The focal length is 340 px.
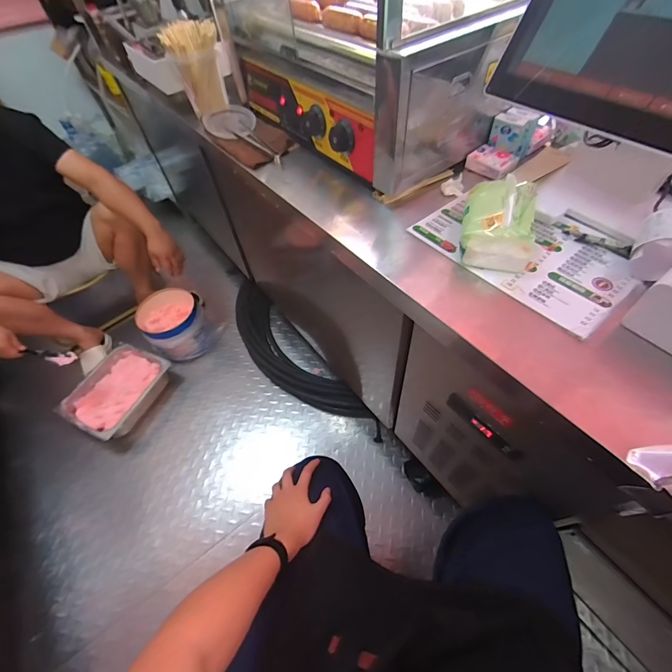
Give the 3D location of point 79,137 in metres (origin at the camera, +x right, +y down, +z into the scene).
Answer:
(-1.331, -1.029, 1.745)

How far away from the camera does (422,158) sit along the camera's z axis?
0.654 metres

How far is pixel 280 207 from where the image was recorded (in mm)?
675

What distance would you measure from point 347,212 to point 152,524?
1.075 m

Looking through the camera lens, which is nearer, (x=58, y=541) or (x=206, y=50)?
(x=206, y=50)

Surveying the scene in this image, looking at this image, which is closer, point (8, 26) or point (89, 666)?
point (89, 666)

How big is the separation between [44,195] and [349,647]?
151.3cm

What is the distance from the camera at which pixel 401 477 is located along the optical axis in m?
1.065

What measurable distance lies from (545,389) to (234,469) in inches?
39.50

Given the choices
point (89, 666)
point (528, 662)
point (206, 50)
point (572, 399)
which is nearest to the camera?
point (572, 399)

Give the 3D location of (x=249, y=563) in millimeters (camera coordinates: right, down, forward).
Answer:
(-102, 271, 400)

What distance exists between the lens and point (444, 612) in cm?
45.1

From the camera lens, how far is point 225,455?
114.4cm

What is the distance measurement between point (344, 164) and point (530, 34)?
32.3 centimetres

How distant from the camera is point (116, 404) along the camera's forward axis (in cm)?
120.9

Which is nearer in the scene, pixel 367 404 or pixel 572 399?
pixel 572 399

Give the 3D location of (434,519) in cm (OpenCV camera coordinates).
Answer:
(29.3, 54.4, 99.7)

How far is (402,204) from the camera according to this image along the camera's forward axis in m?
0.597

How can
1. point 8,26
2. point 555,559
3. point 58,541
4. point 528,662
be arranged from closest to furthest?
1. point 528,662
2. point 555,559
3. point 58,541
4. point 8,26

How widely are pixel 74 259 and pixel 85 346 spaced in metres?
0.336

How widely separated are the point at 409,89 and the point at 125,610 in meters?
1.351

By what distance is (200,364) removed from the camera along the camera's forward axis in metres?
1.342

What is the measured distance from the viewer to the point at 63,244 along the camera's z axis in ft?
4.078
